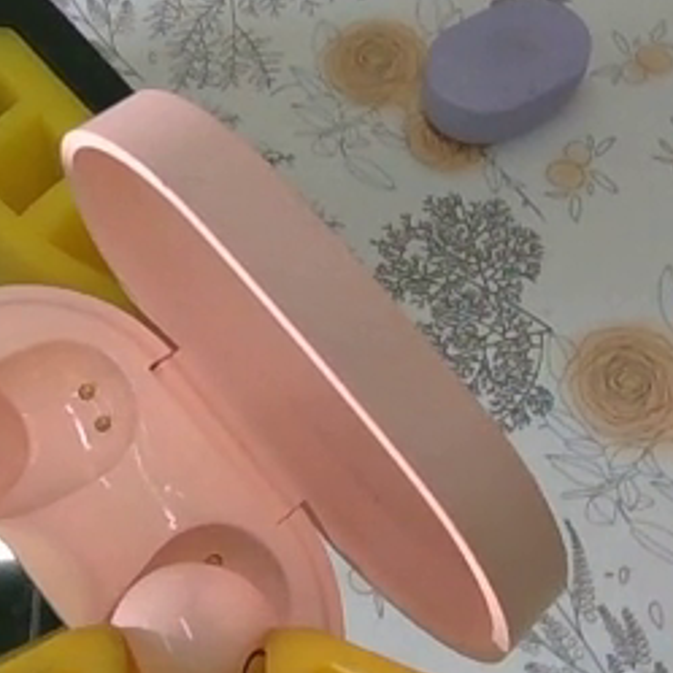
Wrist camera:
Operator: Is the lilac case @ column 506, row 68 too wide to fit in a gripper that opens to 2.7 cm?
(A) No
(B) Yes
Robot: (B)
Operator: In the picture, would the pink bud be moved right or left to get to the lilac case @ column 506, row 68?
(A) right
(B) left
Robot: (A)
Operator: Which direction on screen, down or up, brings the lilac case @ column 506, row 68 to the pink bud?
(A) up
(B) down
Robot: (B)
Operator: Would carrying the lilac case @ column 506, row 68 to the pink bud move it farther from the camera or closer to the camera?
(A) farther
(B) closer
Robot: (B)
